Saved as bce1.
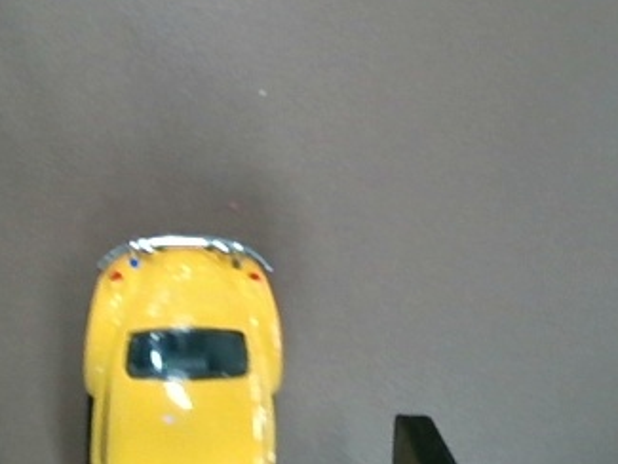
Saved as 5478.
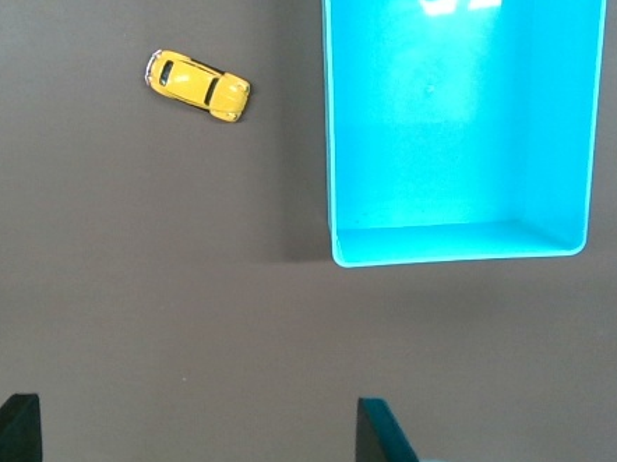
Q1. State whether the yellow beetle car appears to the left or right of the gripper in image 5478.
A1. left

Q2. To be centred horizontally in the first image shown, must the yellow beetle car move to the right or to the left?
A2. right

